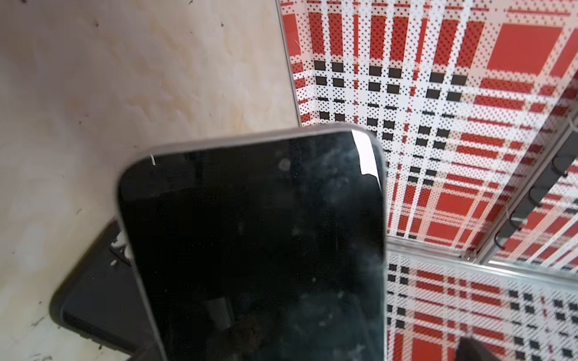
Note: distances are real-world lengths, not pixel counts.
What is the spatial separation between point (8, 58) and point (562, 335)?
1028mm

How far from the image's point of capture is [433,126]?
551 mm

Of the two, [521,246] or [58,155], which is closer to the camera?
[58,155]

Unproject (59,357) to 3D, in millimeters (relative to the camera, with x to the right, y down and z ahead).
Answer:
(-145, 106, 200)

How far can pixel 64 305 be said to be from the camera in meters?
0.195

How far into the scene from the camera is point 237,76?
0.350 metres

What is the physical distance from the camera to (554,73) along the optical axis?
1.333 feet

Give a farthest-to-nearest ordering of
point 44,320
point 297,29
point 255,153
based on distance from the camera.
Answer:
point 297,29 → point 44,320 → point 255,153

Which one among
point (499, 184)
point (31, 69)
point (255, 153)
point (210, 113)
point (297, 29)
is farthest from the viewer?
point (499, 184)

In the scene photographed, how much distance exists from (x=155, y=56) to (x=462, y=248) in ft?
2.769

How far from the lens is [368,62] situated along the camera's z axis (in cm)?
51.1

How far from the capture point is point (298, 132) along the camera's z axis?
0.072 meters

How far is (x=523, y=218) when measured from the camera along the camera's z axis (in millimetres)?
569

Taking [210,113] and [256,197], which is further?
[210,113]

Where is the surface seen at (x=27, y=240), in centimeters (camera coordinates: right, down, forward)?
(-14.1, 3.1, 17.4)

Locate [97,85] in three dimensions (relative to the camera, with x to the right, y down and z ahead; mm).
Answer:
(-119, -55, 199)

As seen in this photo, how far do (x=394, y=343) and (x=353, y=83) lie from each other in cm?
59.4

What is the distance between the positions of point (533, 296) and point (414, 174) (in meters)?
0.464

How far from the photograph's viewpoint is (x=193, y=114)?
0.940 feet

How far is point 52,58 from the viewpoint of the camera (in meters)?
0.173

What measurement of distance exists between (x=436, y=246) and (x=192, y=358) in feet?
2.867

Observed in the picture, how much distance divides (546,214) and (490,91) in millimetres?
330
